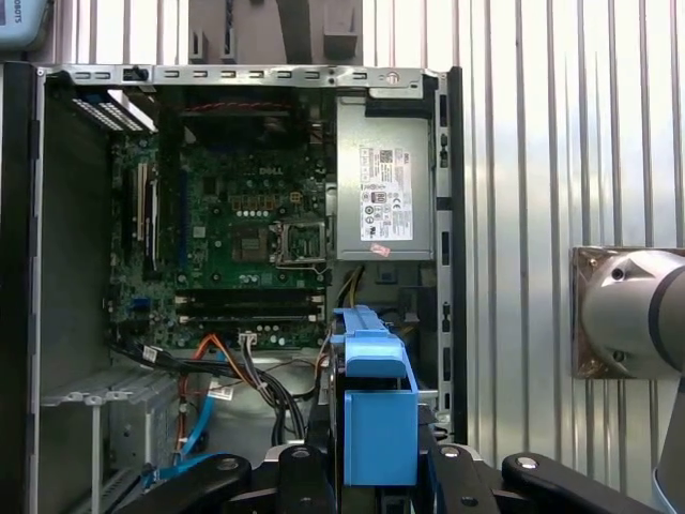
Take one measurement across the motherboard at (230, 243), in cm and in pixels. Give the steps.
True span ≈ 24.4 cm
Edge pixels: (111, 240), (326, 247)
Apparent span = √((326 − 111)² + (247 − 240)²) = 215 px
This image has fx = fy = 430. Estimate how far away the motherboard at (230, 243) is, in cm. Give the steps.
Depth = focal length × true span ÷ apparent span = 430 × 24.4 ÷ 215 = 48.8 cm
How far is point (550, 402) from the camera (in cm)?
51.1
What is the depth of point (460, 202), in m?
0.337
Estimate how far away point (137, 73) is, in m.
0.328
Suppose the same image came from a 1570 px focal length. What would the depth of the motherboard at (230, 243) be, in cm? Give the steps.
Depth = focal length × true span ÷ apparent span = 1570 × 24.4 ÷ 215 = 178.2 cm
